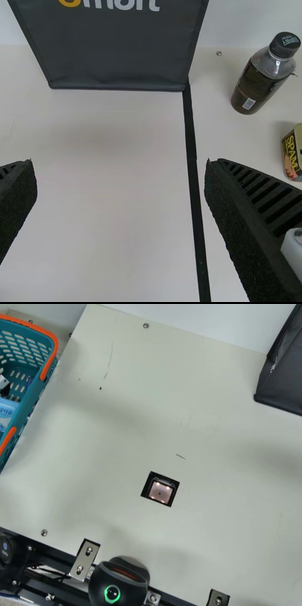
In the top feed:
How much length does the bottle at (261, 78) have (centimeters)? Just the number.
16.6
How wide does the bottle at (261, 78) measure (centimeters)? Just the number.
7.2
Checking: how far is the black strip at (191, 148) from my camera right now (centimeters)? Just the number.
48.3
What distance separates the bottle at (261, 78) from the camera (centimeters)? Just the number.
42.7
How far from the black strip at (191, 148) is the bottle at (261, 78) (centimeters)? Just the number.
17.2
